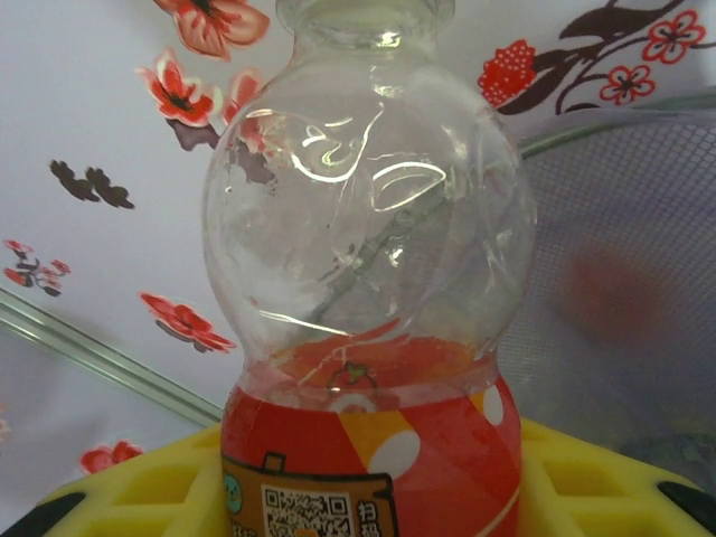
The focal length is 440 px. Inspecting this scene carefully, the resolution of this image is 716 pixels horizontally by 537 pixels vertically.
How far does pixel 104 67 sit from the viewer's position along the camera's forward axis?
10.21 inches

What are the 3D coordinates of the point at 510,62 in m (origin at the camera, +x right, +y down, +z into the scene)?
(0.070, -0.097, 0.202)

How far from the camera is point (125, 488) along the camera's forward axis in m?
0.066

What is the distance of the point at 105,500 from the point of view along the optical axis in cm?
6.2

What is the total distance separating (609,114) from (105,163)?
32.8cm

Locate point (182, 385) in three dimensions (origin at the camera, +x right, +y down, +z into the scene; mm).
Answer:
(-267, 174, 649)

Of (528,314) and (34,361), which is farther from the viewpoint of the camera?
(34,361)

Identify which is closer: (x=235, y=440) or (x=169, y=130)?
(x=235, y=440)

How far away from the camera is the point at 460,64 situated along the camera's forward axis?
0.208m

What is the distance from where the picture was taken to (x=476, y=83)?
21.3cm

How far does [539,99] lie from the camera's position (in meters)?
0.211

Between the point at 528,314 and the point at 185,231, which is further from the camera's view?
the point at 185,231

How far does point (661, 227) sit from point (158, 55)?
27.0 centimetres

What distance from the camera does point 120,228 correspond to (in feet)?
1.254

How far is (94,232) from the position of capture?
0.397 meters

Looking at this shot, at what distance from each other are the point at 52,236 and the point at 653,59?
0.491 metres

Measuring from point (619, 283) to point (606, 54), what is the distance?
4.20 inches
